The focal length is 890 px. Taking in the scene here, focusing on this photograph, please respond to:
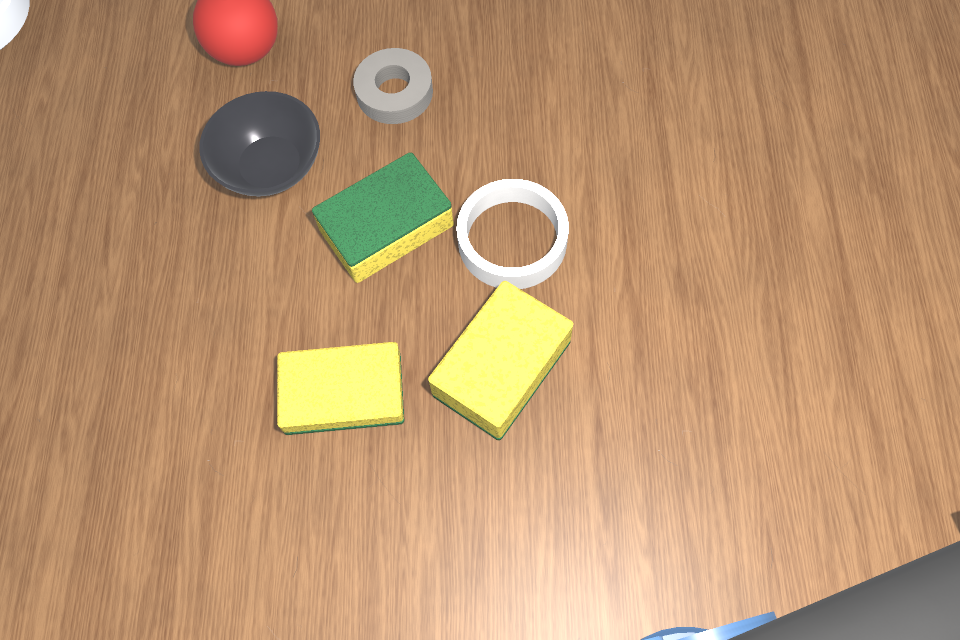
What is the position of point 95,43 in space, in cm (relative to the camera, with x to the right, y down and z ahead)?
(-37.0, -26.6, 85.8)

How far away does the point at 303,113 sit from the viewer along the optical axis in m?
0.78

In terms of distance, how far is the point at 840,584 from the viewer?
63.9cm

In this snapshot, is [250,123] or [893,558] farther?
[250,123]

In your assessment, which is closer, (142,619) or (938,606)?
(938,606)

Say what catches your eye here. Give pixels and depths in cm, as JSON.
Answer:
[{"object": "sponge", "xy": [383, 216], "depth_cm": 73.0}]

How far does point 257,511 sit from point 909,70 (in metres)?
0.69

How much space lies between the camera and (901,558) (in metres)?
0.65

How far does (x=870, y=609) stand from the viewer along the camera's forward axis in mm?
362

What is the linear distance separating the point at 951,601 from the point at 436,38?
0.66 m

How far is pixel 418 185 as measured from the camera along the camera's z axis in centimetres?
74.1

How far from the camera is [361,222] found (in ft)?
2.39

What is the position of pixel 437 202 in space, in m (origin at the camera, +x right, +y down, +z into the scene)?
(-0.035, -0.097, 0.733)

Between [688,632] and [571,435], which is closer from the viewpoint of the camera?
[688,632]

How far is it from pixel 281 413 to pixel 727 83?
0.49 metres

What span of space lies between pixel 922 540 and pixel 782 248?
0.25 meters

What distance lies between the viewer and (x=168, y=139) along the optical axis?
0.81 metres

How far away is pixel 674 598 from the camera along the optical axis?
0.64 meters
